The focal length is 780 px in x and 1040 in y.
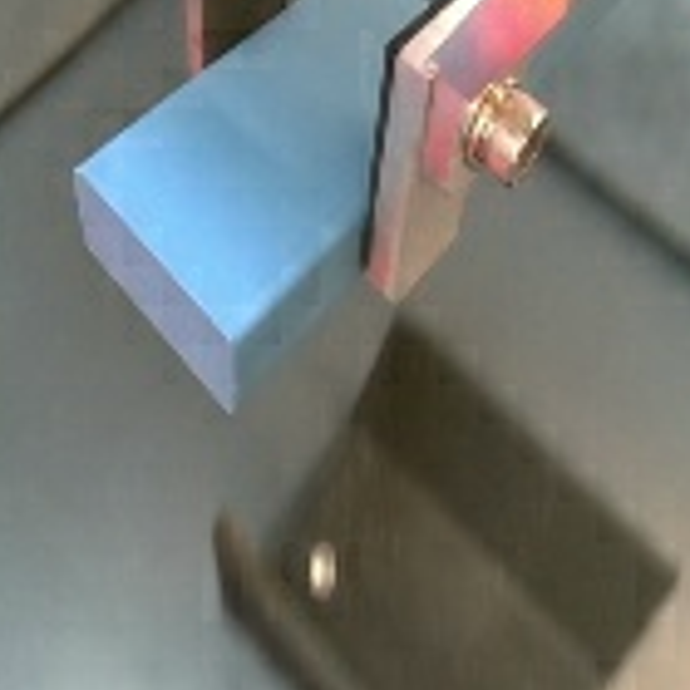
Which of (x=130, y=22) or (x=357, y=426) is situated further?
(x=130, y=22)

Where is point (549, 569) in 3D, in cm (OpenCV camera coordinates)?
(7.4, 6.1, 29.3)

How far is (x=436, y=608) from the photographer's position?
0.29m

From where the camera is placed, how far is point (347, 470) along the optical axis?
1.017ft

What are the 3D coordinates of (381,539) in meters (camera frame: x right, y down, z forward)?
(0.014, 0.056, 0.301)

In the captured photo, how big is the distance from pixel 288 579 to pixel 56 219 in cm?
16.7

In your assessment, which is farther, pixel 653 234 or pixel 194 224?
pixel 653 234

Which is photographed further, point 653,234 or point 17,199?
point 653,234

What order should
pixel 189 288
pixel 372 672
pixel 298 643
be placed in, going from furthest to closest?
pixel 372 672 → pixel 298 643 → pixel 189 288

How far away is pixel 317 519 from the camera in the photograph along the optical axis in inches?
11.85

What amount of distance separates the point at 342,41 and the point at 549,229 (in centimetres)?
23.2

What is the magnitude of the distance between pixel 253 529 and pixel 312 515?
0.079 feet

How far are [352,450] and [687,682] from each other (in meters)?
0.14

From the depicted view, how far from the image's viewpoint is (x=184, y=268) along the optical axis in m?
0.13

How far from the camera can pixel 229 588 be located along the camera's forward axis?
0.868 ft

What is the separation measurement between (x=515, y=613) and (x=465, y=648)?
22 mm

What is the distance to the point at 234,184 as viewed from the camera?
0.14 m

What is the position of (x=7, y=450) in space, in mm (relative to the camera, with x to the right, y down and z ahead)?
(-138, 33, 305)

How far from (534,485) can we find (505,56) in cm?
19.4

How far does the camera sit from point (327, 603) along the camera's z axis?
11.39 inches

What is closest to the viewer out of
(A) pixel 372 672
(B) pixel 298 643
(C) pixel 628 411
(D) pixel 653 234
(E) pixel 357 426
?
(B) pixel 298 643

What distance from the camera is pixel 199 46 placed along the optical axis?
6.02 inches

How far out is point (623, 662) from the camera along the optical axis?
299 mm
